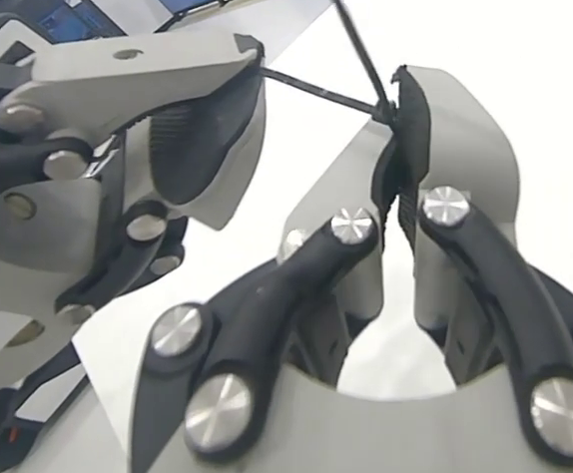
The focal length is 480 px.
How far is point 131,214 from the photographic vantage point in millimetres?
127

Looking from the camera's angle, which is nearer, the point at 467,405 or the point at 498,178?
the point at 467,405

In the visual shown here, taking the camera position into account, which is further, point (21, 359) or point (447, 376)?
point (447, 376)

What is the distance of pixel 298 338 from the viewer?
3.22 inches

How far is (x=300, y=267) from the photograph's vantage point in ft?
0.275

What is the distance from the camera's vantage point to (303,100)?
0.487m

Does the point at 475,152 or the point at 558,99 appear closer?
the point at 475,152

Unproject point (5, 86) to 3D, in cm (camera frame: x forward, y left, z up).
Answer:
(11.1, 6.0, 3.4)

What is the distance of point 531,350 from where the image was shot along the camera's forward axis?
0.064 meters

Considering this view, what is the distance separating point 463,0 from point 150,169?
0.401 m

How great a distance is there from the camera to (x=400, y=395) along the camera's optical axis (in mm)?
228

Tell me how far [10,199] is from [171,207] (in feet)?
0.145

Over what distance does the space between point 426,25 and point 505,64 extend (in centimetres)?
14.1

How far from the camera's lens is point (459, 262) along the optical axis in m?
0.079

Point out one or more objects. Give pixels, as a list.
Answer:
- zip tie [348, 29]

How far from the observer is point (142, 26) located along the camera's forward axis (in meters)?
4.398

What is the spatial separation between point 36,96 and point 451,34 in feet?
1.203

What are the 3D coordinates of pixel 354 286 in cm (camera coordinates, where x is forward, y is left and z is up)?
(8.8, -1.4, -0.9)
